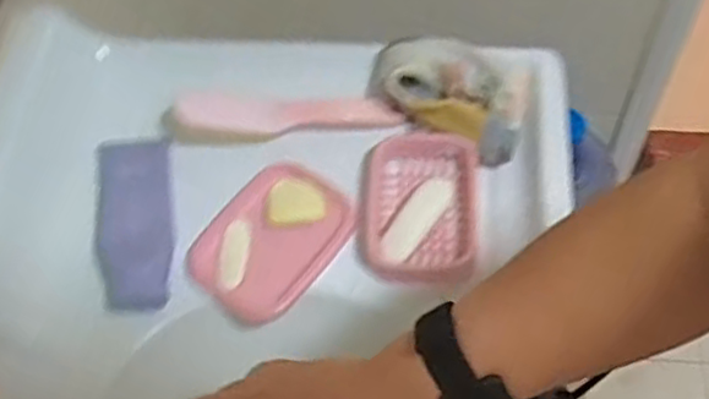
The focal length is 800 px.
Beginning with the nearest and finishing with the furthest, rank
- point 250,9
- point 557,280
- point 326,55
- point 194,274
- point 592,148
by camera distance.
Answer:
point 557,280
point 194,274
point 326,55
point 250,9
point 592,148

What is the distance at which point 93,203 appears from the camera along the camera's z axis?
26.51 inches

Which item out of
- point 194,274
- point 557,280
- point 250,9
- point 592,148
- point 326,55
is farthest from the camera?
point 592,148

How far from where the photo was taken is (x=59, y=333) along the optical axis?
0.59 metres

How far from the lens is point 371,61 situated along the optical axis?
740mm

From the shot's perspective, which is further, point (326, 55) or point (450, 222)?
point (326, 55)

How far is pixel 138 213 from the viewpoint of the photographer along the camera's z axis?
0.66 metres

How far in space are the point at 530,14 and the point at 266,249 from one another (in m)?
0.70

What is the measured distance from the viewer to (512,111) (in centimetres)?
67.7

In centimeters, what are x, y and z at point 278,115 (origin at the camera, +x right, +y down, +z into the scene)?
(-6.4, -7.1, 68.8)

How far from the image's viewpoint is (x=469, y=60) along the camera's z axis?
2.227 ft

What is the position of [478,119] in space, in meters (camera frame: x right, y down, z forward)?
(0.102, -0.066, 0.661)

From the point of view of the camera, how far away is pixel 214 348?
0.61 m

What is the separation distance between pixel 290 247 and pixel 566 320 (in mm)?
315

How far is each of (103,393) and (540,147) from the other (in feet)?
1.30

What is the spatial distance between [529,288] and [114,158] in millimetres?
418

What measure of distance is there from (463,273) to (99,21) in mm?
761

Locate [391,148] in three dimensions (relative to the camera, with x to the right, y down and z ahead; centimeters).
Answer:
(3.2, -4.4, 68.9)

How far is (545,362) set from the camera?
38.3cm

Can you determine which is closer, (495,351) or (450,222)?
(495,351)

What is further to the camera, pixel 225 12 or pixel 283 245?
pixel 225 12

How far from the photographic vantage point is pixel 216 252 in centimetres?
64.5

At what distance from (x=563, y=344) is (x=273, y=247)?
1.047 ft
